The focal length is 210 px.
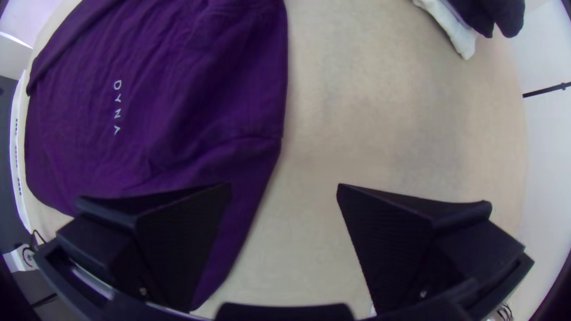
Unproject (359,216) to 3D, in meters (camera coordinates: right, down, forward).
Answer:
(0.035, 0.038, 0.086)

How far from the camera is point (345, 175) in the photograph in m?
0.15

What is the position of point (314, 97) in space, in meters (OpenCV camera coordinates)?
(0.022, -0.030, 0.153)

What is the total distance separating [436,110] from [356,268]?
159mm

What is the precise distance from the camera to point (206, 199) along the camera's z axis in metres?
0.08

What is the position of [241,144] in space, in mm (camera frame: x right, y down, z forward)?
(-32, 6, 144)

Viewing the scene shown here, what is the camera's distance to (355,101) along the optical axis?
152 mm

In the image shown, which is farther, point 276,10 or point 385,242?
point 276,10

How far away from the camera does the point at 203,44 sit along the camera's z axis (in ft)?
0.48

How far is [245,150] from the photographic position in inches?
5.70

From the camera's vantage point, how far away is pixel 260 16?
0.15m

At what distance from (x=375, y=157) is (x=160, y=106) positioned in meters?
0.18

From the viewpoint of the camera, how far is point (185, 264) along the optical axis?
0.06 m

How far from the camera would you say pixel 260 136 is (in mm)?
147

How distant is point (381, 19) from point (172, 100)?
20.0cm

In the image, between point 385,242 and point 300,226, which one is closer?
point 385,242

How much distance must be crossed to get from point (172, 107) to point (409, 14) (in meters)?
0.24

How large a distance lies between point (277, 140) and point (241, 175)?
0.04 meters

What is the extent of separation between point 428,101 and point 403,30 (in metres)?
0.07

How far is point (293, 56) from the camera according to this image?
15.5 cm
